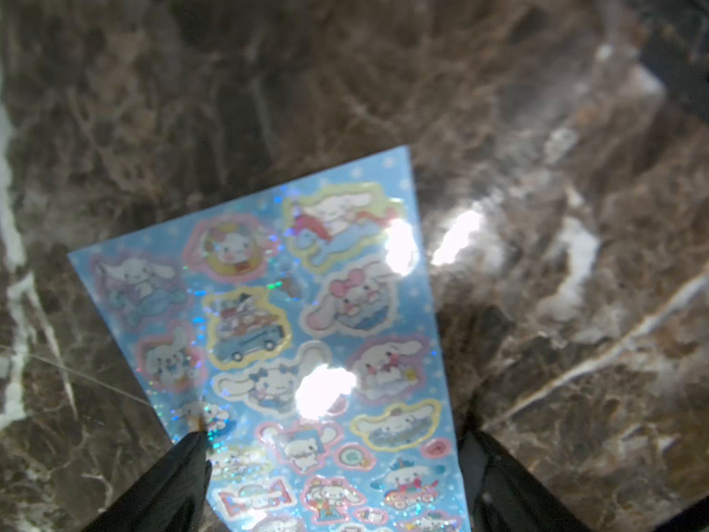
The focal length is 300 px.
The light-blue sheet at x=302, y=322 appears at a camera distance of 8 cm.
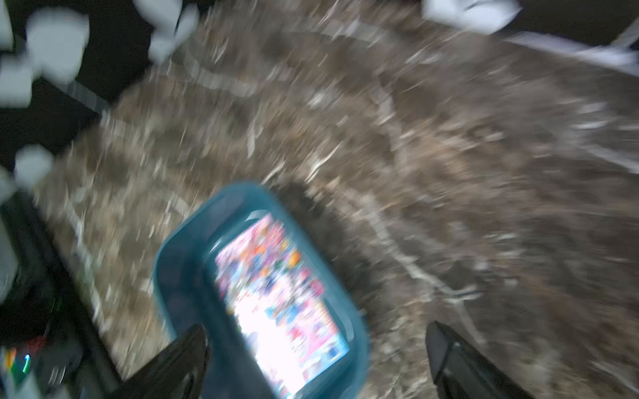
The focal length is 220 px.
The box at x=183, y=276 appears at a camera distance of 29 cm.
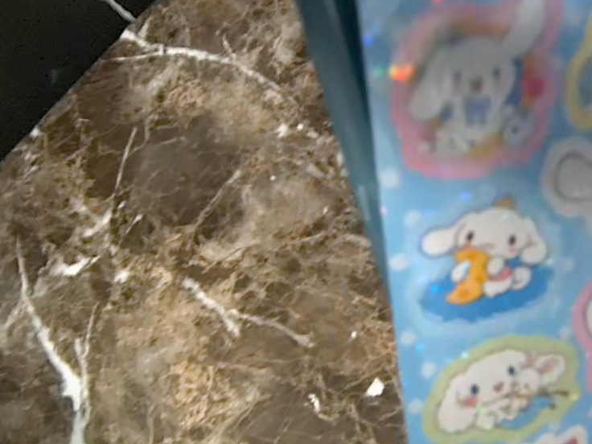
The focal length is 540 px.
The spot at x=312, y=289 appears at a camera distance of 23 cm.
